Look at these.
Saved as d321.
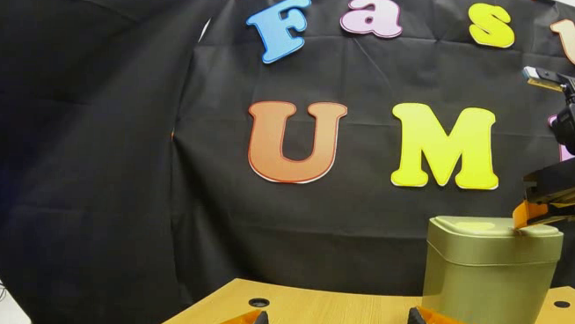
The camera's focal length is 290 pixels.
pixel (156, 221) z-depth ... 0.82 m
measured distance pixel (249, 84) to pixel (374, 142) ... 0.46 m
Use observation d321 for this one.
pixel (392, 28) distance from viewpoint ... 0.87 m
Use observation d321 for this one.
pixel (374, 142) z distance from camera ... 0.78 m
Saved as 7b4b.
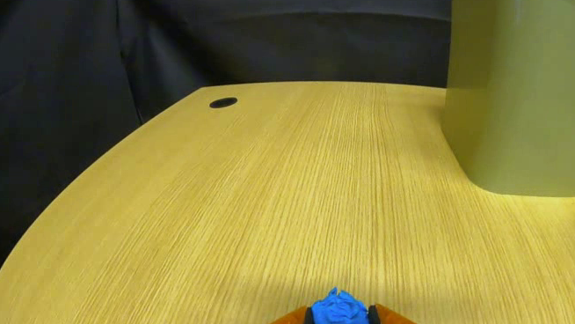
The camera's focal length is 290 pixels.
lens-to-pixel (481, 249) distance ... 0.17 m
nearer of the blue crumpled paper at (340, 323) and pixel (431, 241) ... the blue crumpled paper at (340, 323)
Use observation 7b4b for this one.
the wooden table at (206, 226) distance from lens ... 0.24 m
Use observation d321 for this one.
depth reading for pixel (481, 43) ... 0.77 m
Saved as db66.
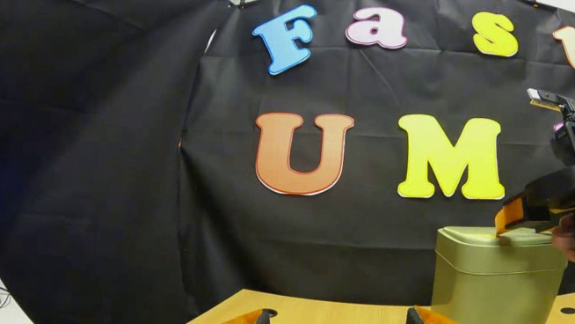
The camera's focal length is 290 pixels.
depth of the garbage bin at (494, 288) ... 0.26 m
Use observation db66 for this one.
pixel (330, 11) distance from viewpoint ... 1.01 m
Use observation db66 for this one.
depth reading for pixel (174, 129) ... 0.94 m
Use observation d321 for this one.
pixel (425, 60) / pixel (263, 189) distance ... 0.72 m
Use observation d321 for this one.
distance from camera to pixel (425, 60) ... 0.82 m
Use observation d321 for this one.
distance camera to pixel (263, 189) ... 0.81 m
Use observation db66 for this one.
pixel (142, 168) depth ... 0.82 m
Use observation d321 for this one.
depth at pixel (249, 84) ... 0.91 m
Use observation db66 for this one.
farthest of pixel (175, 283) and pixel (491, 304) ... pixel (175, 283)
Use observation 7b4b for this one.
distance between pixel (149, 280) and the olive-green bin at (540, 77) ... 0.36 m
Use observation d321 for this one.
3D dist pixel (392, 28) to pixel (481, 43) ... 0.34 m
